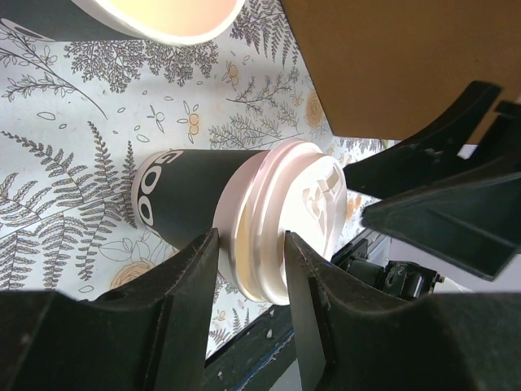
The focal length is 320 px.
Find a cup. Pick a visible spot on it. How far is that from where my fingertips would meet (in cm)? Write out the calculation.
Where the fingertips would meet: pixel (251, 237), depth ≈ 14.9 cm
Cup: pixel (252, 195), depth ≈ 14.2 cm
Ahead = object depth - fingertip depth = 14.2 - 14.9 = -0.7 cm
Right of the fingertips ≈ 0.1 cm
Down from the fingertips ≈ -1.9 cm
Distance = √(ahead² + right² + down²) = √((-0.7)² + 0.1² + (-1.9)²) = 2.0 cm
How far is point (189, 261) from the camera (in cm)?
10.0
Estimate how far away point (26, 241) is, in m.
0.174
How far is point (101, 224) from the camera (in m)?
0.206
